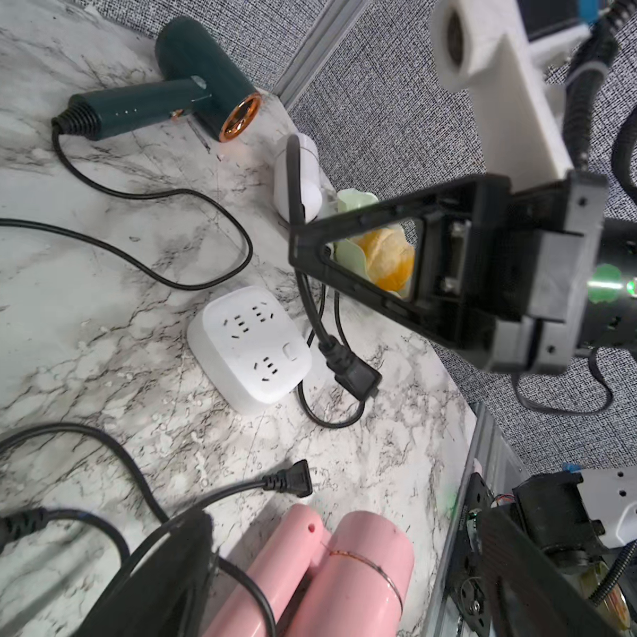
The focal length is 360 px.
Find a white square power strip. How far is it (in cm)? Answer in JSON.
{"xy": [246, 341], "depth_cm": 29.5}
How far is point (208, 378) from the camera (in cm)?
28.8
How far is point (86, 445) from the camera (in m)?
0.208
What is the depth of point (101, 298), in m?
0.255
